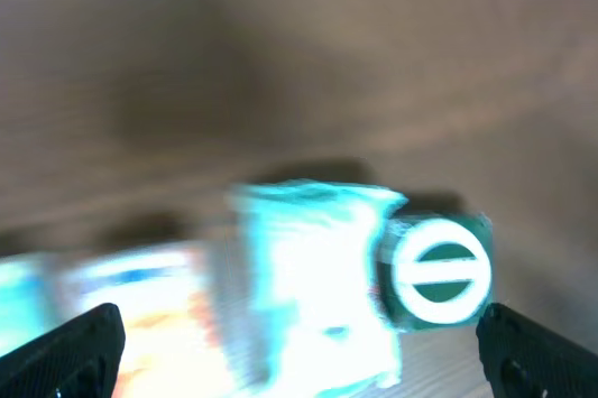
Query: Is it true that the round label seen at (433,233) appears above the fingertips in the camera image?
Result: yes
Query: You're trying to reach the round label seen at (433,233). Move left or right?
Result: right
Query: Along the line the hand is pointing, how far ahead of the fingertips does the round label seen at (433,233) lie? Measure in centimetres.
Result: 10.5cm
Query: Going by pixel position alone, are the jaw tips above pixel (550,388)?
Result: yes
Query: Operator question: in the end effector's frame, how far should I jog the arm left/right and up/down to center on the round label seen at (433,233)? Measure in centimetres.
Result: right 7.8cm, down 3.7cm
